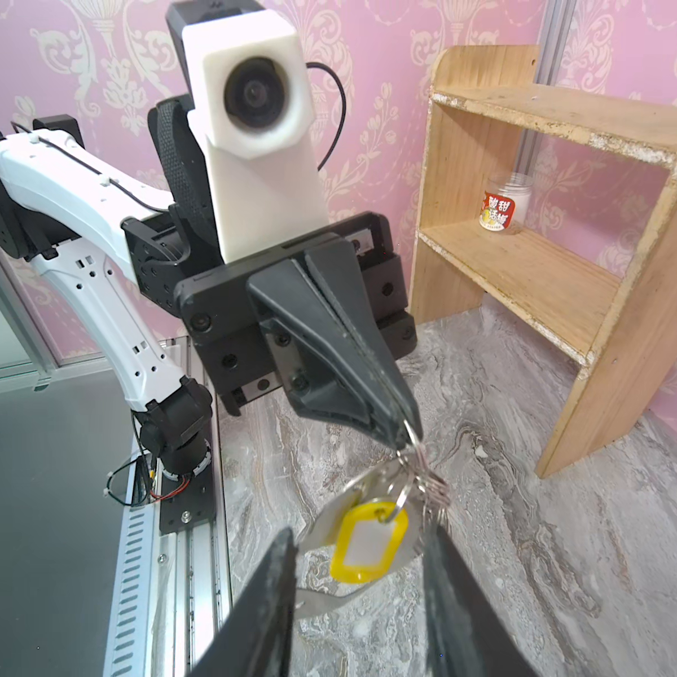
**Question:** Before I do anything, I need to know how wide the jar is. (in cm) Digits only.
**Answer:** 8.1

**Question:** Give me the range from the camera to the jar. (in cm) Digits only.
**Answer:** 66.9

